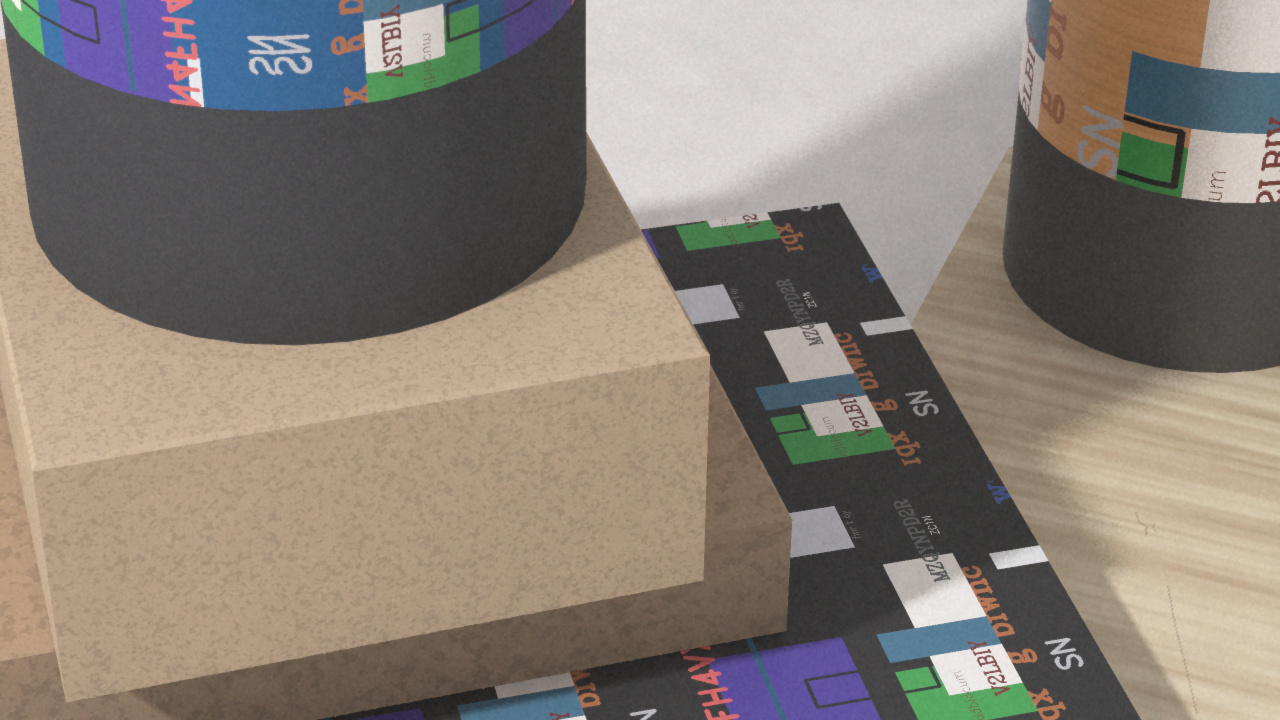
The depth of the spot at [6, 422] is 0.475m.
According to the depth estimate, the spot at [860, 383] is 0.530m from the camera.
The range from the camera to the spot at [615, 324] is 0.422m.
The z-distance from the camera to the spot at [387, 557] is 0.421m.
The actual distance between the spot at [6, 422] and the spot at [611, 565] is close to 0.111m.
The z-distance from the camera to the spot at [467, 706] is 0.458m.
